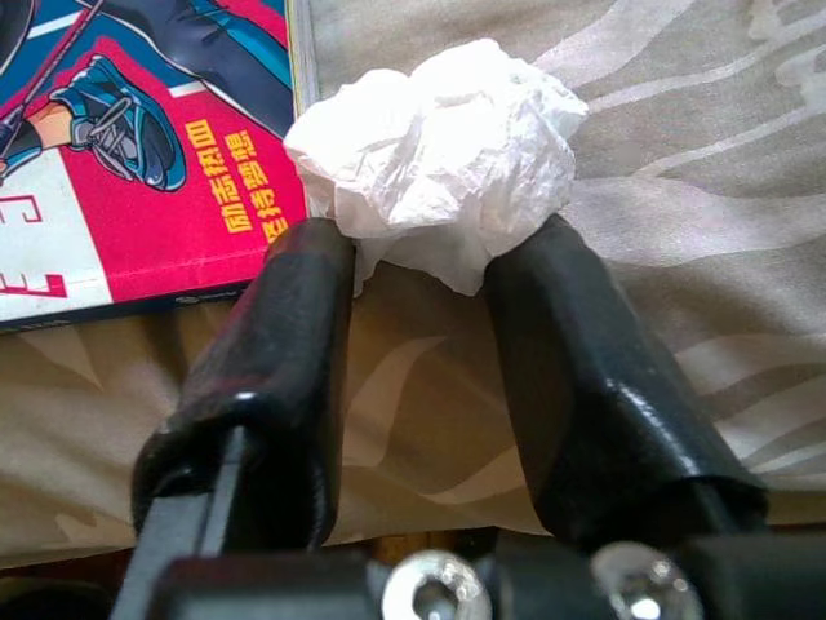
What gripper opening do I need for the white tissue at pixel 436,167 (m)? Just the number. 0.045
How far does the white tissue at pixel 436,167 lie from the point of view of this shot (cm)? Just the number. 7.7
